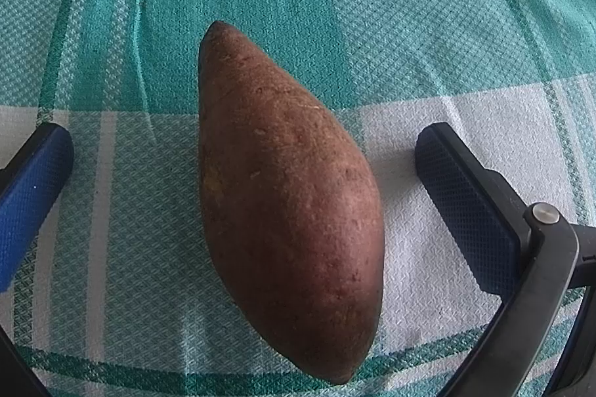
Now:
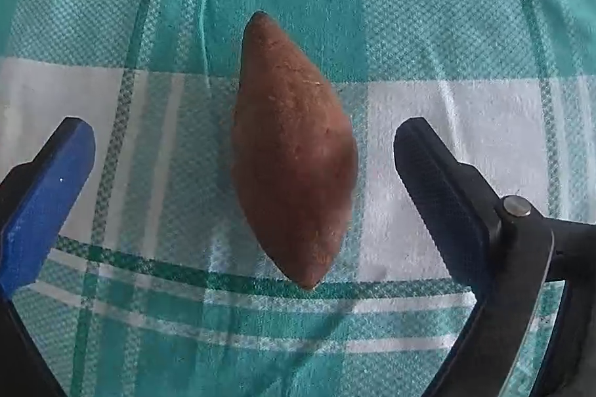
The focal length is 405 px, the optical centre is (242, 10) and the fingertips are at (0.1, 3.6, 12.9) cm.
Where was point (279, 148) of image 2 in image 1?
[286, 201]
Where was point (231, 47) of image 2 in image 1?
[177, 74]
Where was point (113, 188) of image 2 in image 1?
[36, 270]
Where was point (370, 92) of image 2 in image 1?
[364, 120]
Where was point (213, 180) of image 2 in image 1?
[172, 253]
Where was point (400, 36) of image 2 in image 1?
[387, 48]
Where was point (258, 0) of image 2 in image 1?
[206, 14]
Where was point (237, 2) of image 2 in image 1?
[180, 18]
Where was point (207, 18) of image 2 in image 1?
[142, 39]
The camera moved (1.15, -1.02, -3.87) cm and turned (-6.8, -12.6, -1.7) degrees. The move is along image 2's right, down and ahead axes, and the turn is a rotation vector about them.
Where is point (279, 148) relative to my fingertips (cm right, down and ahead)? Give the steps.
In image 1: (286, 201)
Lens distortion: significant, but it mostly cancels in the depth
Corrected for the turn = (286, 201) rotated by (6.8, 12.6, 1.7) degrees = (370, 155)
Shift in x = 370 - 279 = 91 px
Pixels from centre = 370 - 242 = 128 px
Depth = (focal length * move right - pixels from centre * move ahead) / shift = (405 * 1.15 - 128 * (-3.87)) / 91 = (465.75 - (-495.36)) / 91 = 961.11 / 91 = 10.6 cm
Right of the camera ~ 1.0 cm
Down from the camera ~ 3.8 cm
From the fingertips = (right, down, depth) - fingertips = (1.0, 3.8, 10.6) - (0.1, 3.6, 12.9) = (0.9, 0.2, -2.3) cm
Between the fingers? yes
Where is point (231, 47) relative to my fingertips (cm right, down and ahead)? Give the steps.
In image 1: (177, 74)
Lens distortion: small
Corrected for the turn = (177, 74) rotated by (6.8, 12.6, 1.7) degrees = (266, 24)
Shift in x = 266 - 231 = 35 px
Pixels from centre = 266 - 242 = 24 px
Depth = (focal length * move right - pixels from centre * move ahead) / shift = (405 * 1.15 - 24 * (-3.87)) / 35 = (465.75 - (-92.88)) / 35 = 558.63 / 35 = 16.0 cm
Right of the camera = (x - centre x) * depth / focal length = (231 - 242) * 16.0 / 405 = -0.4 cm
Down from the camera = (y - centre y) * depth / focal length = (47 - 10) * 16.0 / 405 = 1.5 cm
From the fingertips = (right, down, depth) - fingertips = (-0.4, 1.5, 16.0) - (0.1, 3.6, 12.9) = (-0.5, -2.1, 3.1) cm
Between the fingers? no
